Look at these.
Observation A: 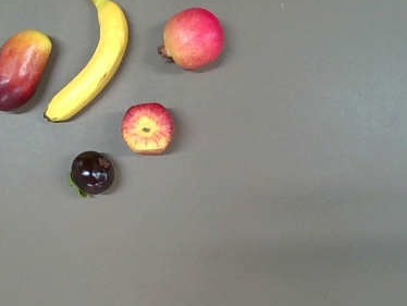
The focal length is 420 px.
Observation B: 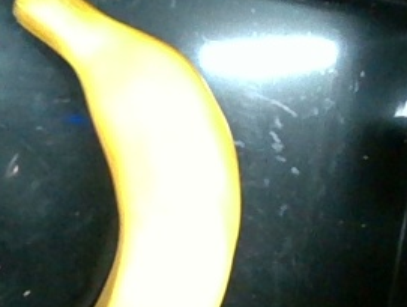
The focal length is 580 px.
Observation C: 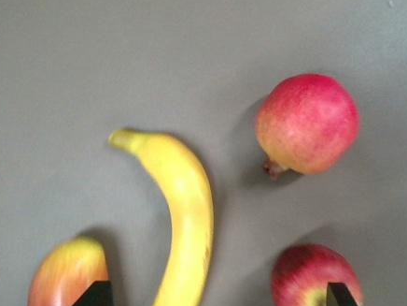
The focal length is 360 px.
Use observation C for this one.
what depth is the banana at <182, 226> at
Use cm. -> 28.6 cm
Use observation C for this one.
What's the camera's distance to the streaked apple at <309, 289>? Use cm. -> 25.4 cm
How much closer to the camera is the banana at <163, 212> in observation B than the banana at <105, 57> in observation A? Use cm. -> 40.2 cm
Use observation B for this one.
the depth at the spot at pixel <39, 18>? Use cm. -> 17.7 cm
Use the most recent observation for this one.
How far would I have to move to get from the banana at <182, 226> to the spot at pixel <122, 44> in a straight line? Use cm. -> 16.6 cm
